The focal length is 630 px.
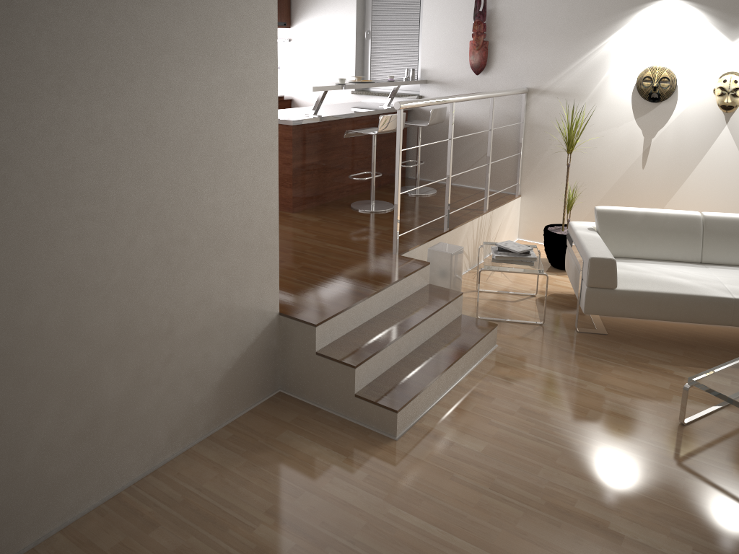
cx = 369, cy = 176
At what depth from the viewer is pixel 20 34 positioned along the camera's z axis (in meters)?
2.07

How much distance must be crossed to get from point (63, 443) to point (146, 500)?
0.45 metres

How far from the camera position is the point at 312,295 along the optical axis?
3600 mm

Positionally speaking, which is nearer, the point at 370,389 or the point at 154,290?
the point at 154,290

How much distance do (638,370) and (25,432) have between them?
10.5 feet

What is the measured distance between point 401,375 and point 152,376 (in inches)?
50.4

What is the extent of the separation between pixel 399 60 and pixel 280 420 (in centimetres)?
456

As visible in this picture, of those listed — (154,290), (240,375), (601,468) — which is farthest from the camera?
(240,375)

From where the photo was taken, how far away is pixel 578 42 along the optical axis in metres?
5.68

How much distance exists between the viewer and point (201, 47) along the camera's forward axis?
8.85ft

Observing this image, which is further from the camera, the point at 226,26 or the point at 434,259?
the point at 434,259

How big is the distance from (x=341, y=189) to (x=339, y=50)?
6.61ft

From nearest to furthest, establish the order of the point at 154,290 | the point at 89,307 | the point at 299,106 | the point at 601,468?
the point at 89,307 → the point at 154,290 → the point at 601,468 → the point at 299,106

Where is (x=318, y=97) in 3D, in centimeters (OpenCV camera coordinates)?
(-44, -67, 545)

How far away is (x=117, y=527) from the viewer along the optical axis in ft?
8.03

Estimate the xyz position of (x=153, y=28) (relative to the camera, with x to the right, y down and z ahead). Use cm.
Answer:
(-85, -58, 249)

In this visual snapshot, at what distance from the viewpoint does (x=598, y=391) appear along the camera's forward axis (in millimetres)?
3511

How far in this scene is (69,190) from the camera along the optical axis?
2.28 metres

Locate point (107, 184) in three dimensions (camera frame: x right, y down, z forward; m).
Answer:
(-1.00, 0.03, 2.41)

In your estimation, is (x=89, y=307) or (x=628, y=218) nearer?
(x=89, y=307)

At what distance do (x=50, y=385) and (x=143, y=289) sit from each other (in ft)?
1.58

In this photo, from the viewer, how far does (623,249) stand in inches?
179

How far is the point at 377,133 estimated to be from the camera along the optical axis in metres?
5.24
